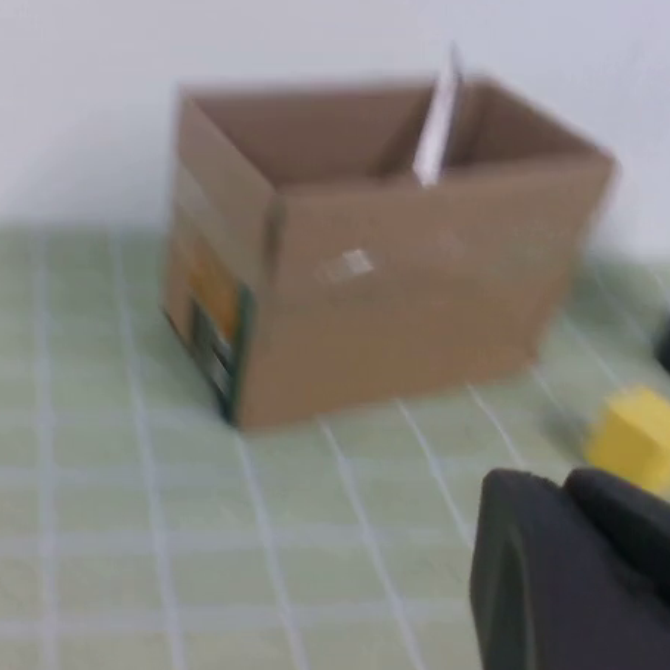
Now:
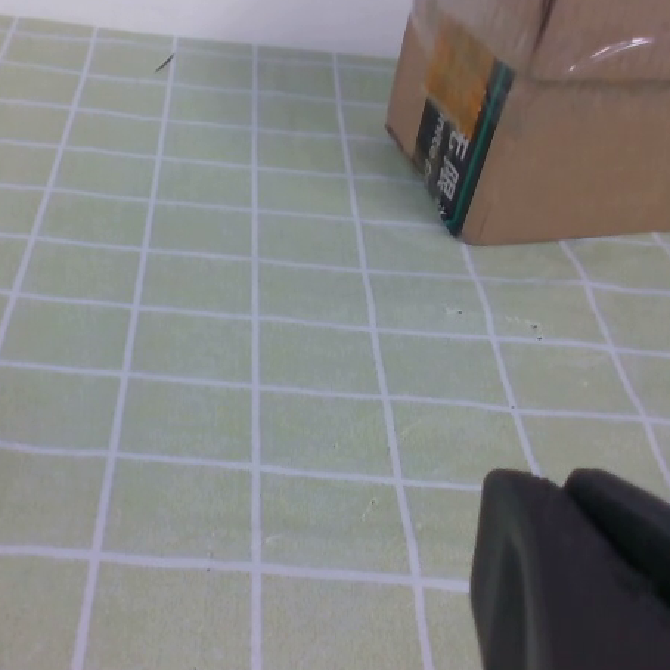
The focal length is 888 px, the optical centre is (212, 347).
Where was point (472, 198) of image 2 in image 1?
[240, 398]
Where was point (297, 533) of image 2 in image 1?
out of view
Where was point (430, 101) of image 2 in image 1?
[194, 299]
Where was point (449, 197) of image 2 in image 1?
[222, 391]
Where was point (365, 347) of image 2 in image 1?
[150, 562]
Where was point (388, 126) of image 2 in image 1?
[164, 310]
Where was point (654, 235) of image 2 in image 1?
[401, 407]
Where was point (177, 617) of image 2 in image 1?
out of view
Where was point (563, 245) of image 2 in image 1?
[324, 428]
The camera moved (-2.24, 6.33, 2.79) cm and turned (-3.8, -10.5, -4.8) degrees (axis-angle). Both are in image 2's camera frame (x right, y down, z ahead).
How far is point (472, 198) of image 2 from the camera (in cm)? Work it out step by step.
Same point in image 1: (240, 398)
Lens distortion: small
Corrected for the turn = (240, 398) rotated by (3.8, 10.5, 4.8) degrees = (403, 349)
Shift in y = 349 − 198 = 151 px
Pixels from centre = 349 − 347 = 2 px
Depth = (focal length × move down − pixels from centre × move ahead) / shift = (888 × 6.33 − 2 × 2.79) / 151 = (5621.04 − 5.58) / 151 = 5615.46 / 151 = 37.2 cm
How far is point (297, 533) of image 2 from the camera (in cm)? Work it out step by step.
Same point in image 1: out of view, so can't triangulate
Depth ≈ 26.9 cm
